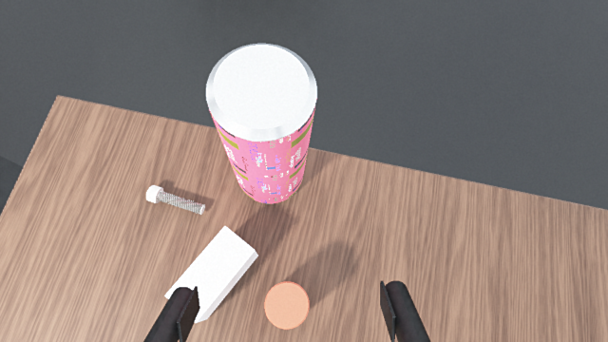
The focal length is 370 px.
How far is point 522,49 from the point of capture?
47.33 inches

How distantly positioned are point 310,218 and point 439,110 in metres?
0.942

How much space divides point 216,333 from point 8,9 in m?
1.367

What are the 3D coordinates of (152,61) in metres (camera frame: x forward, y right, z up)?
(1.116, -0.454, 0.329)

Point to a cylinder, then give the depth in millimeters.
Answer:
(287,305), 229 millimeters

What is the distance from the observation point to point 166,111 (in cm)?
106.7

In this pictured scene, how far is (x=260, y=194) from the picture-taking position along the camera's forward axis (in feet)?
0.866

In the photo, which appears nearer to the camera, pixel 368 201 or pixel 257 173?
pixel 257 173

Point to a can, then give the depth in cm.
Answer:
(264,117), 17.0 cm

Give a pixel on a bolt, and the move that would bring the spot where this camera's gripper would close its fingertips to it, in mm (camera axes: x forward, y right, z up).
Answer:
(173, 199), offset (138, -93, 26)

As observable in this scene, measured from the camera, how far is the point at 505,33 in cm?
121.9

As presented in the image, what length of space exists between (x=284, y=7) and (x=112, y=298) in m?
1.128

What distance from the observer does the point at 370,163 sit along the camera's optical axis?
309 millimetres

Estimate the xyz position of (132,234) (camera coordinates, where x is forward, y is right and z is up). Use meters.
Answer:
(0.281, -0.129, -0.048)

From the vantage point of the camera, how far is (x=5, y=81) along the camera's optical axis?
107.0 centimetres

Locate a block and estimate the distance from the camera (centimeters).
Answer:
[217, 271], 24.1 centimeters

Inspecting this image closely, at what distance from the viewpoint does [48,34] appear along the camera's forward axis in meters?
1.125

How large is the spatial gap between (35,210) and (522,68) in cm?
131.5

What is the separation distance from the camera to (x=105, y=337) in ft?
0.847

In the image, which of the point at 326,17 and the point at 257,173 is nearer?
the point at 257,173

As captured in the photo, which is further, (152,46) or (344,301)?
(152,46)
